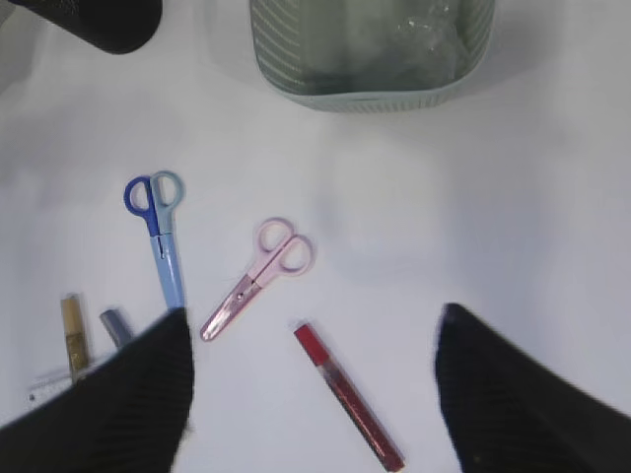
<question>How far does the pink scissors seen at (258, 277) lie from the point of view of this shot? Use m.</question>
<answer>~0.400 metres</answer>
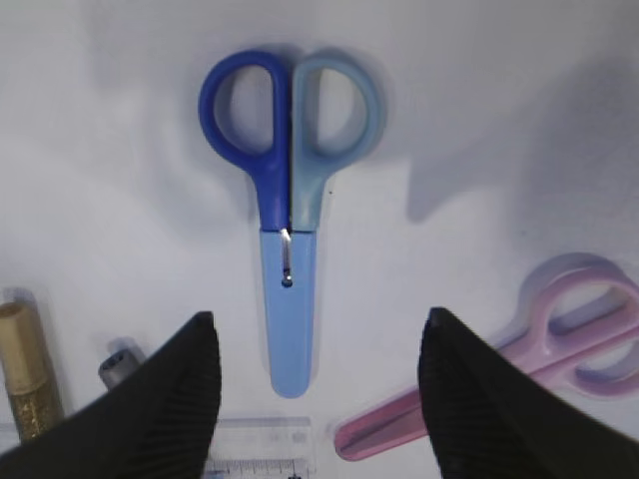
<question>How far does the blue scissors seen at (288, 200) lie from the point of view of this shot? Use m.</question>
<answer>~0.153 metres</answer>
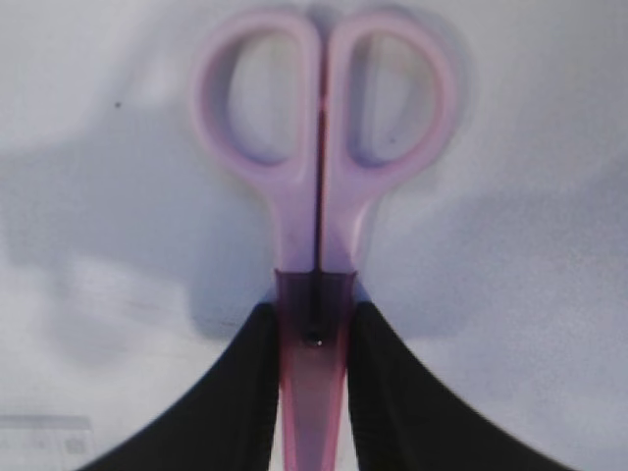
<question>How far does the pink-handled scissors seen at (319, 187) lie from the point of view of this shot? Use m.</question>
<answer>~0.104 metres</answer>
